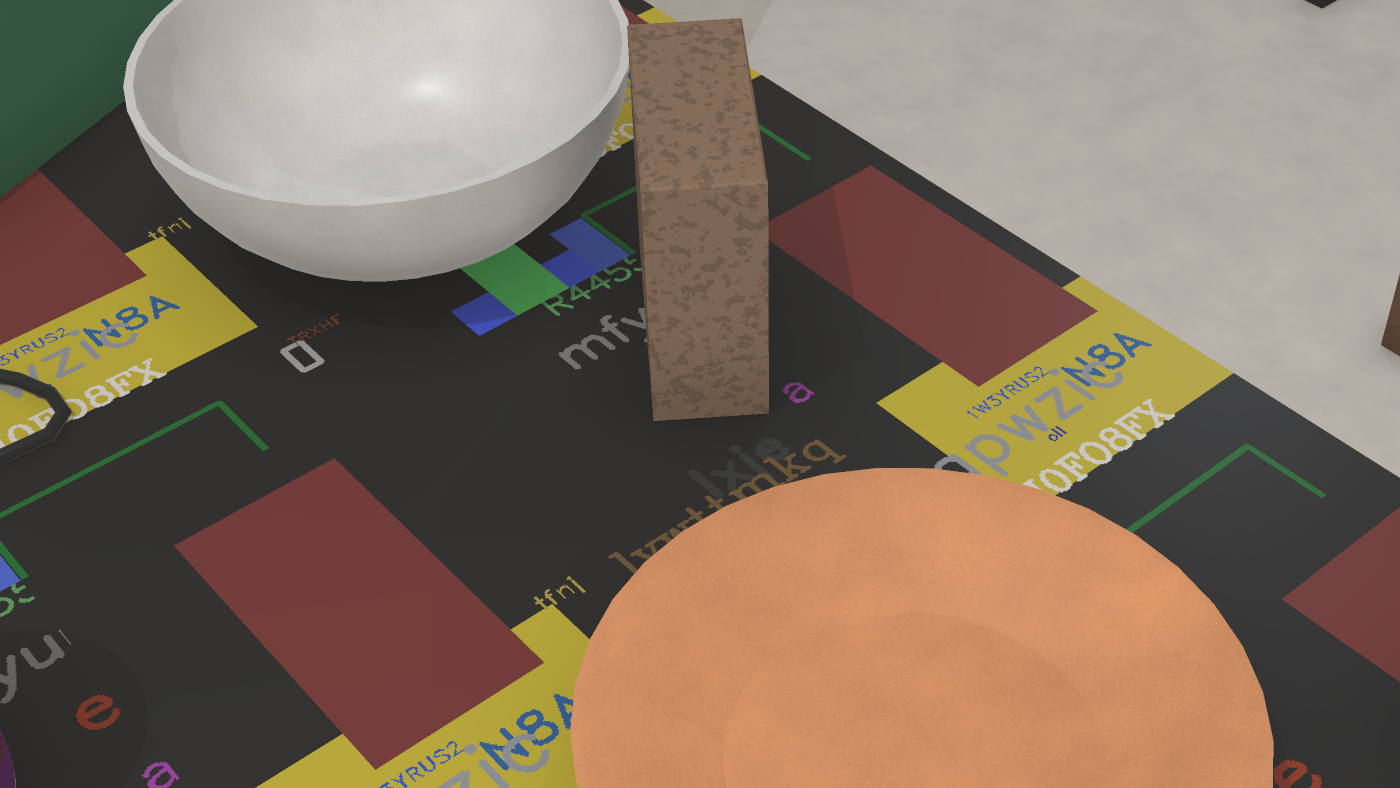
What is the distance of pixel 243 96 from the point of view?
0.71m

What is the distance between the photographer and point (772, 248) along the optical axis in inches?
26.73

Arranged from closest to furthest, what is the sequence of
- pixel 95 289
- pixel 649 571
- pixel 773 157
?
pixel 649 571
pixel 95 289
pixel 773 157

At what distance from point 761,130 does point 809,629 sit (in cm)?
23.8

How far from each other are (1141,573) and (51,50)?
1.368 feet

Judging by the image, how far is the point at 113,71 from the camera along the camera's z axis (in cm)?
74.2

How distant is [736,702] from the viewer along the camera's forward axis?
20.98 inches

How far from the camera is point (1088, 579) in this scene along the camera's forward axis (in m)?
0.55

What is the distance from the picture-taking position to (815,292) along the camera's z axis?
0.66 meters

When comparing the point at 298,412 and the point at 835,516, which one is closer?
the point at 835,516

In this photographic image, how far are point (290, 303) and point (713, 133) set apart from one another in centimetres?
16.8

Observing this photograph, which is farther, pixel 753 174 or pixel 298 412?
pixel 298 412

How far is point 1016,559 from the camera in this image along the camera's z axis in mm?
555

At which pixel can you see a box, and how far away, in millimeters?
(701, 218), 567 millimeters

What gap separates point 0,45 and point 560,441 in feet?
0.81

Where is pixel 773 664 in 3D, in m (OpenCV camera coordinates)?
(0.020, 0.072, 0.542)

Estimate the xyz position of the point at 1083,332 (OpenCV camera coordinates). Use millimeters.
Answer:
(121, -19, 644)

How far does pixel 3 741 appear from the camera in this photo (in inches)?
20.32
